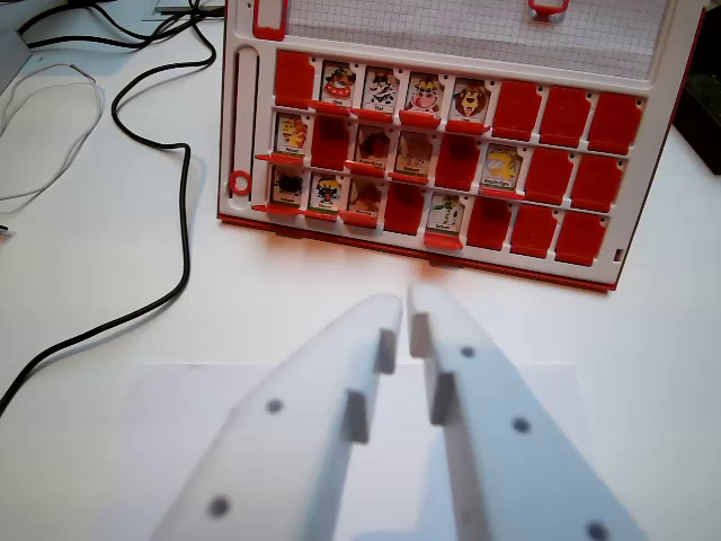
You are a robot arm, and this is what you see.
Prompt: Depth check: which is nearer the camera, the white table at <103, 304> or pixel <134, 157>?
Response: white table at <103, 304>

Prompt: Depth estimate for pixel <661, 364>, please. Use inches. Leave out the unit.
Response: 10.3

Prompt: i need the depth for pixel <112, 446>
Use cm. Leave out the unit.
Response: 23.6

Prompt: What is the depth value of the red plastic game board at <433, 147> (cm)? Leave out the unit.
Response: 28.0

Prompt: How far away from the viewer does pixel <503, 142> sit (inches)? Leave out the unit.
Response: 10.7

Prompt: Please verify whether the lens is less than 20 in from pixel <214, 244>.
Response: yes

